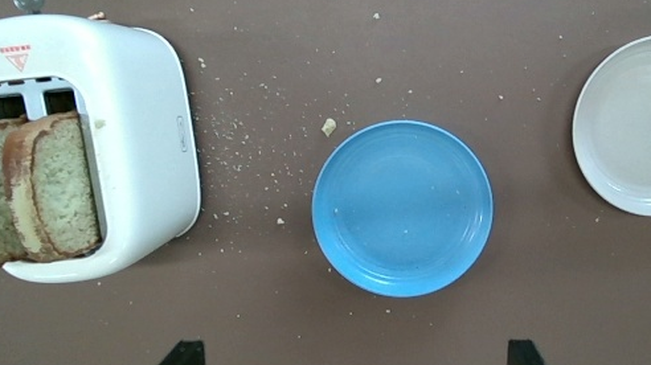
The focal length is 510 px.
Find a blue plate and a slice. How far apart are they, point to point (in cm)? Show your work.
Blue plate: pixel (402, 195), depth: about 57.7 cm
Slice: pixel (46, 171), depth: about 37.3 cm
Offset across the image: about 26.8 cm
Depth offset = 57.7 - 37.3 = 20.4 cm
Total distance = sqrt(offset across the image^2 + depth offset^2) = sqrt(26.8^2 + 20.4^2) = 33.7 cm
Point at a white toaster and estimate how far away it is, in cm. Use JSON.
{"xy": [35, 66], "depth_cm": 40.3}
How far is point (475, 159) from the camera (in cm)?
55.4
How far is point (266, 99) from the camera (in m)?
0.568
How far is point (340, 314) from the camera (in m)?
0.601
